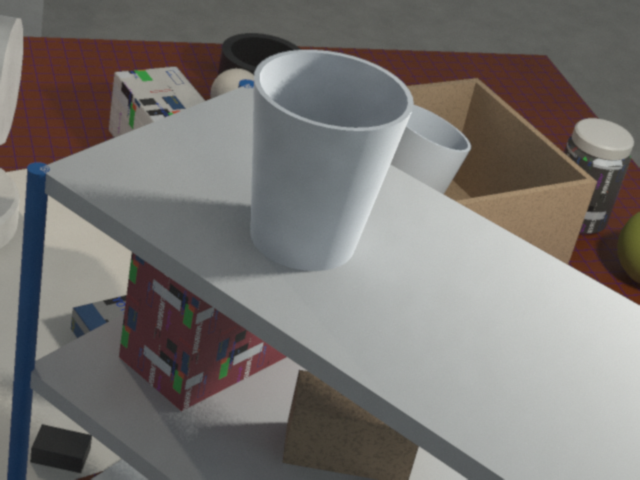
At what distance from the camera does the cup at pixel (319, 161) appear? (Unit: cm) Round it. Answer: 67
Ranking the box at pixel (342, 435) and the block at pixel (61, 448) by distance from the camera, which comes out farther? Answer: block
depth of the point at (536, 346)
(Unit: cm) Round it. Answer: 70
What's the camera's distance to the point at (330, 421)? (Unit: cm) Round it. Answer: 79
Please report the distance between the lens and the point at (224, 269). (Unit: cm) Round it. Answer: 71
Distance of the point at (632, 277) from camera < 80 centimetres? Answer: No.
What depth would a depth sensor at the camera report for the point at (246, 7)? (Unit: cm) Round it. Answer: 370
